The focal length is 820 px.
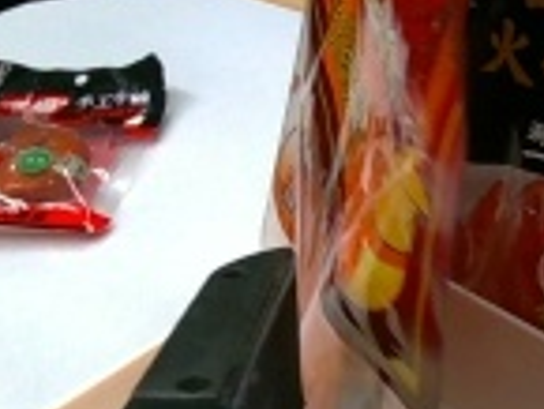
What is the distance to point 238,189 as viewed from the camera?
16.97 inches

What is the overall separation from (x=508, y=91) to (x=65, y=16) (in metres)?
0.500

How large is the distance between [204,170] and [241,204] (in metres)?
0.042

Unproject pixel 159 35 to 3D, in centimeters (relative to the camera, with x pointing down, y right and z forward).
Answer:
(-12.0, -7.7, 61.2)

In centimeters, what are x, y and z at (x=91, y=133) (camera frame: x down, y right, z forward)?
(-3.9, -9.7, 48.2)

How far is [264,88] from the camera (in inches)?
20.53

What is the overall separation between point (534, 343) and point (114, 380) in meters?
0.127

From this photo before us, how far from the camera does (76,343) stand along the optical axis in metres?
0.352

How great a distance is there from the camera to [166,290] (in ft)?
1.216

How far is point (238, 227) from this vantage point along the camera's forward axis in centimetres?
40.4

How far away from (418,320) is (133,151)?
0.392m

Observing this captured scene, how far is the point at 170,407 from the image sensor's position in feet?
0.234

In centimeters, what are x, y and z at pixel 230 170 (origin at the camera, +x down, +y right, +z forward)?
(-1.8, -2.0, 44.8)

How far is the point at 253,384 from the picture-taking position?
7.6 cm

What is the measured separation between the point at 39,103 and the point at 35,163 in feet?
0.290

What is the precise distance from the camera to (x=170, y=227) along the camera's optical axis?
41.2 centimetres

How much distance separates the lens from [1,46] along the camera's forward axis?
0.626 metres
